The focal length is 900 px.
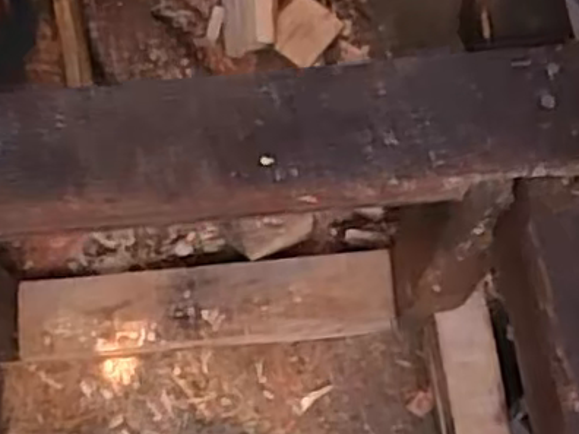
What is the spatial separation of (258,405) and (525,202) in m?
0.38

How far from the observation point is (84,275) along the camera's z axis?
72.4 cm

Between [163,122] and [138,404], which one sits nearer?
[163,122]

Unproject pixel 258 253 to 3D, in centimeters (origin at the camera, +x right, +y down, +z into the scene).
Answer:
(-2.5, 2.9, 71.9)

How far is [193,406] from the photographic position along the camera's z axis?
2.391 feet

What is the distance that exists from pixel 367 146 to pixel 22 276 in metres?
0.43

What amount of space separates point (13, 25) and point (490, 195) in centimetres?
52.9

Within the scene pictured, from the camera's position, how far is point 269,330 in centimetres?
69.3

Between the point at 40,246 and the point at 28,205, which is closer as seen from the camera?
the point at 28,205

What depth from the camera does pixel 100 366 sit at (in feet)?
2.40

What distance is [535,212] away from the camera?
0.40 metres

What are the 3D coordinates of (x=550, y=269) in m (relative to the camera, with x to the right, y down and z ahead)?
(0.117, 0.024, 0.396)

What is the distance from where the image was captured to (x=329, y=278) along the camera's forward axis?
0.71m

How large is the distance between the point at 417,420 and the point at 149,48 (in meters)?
0.38

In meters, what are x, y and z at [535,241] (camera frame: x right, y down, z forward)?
(0.111, 0.011, 0.399)

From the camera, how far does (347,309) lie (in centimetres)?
69.1

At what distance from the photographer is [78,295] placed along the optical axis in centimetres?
69.9

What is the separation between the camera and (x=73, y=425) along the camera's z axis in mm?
721

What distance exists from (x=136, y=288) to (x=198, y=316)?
0.05 metres

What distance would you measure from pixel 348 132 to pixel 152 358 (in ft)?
1.31

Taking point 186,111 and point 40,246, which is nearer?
point 186,111
